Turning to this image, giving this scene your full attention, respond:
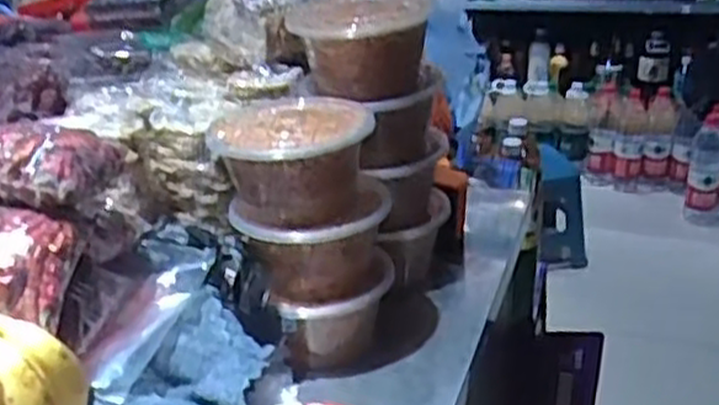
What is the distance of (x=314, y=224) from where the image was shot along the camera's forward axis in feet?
1.927

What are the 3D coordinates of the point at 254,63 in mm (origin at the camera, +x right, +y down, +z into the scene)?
(-83, -110, 683)

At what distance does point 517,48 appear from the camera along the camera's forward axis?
106.38 inches

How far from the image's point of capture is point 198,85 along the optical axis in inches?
27.23

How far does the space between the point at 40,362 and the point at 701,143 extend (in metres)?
2.218

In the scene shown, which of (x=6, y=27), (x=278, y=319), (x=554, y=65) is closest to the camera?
(x=278, y=319)

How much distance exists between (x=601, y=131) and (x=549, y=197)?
16.33 inches

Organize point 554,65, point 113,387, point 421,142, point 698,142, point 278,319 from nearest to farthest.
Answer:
1. point 113,387
2. point 278,319
3. point 421,142
4. point 698,142
5. point 554,65

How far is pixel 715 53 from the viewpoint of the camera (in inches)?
91.99

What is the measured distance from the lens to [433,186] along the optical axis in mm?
733

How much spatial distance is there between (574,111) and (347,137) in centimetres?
209.1

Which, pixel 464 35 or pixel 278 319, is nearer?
pixel 278 319

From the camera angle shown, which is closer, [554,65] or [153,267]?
[153,267]

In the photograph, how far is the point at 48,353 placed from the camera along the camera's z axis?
396 mm

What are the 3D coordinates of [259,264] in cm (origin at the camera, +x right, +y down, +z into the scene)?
(-6.9, 4.3, 59.2)

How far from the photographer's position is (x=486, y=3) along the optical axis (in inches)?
110.42

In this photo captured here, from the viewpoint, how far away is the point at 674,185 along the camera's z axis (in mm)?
2491

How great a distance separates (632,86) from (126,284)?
2.249 m

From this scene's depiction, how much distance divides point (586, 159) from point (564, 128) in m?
0.120

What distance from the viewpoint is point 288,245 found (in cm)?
56.4

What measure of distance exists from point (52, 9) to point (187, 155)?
617 millimetres

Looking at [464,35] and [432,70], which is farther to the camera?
[464,35]

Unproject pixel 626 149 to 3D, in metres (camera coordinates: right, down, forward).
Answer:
(0.788, -0.156, 2.585)
